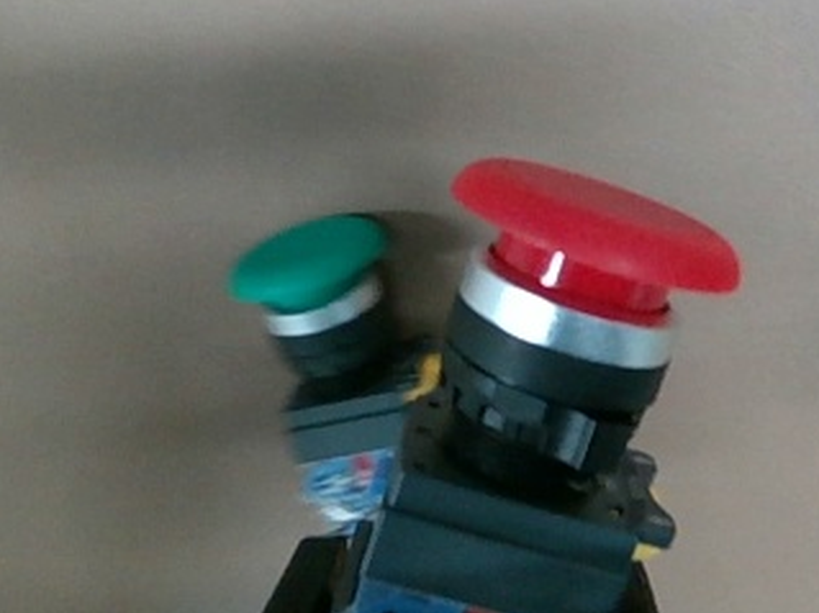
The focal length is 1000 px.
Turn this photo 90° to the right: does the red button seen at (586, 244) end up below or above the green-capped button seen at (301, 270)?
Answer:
below
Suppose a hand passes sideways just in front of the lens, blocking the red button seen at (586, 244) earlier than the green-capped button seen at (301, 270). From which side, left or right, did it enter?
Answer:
right
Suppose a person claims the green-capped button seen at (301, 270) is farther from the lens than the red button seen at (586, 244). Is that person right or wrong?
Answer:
right
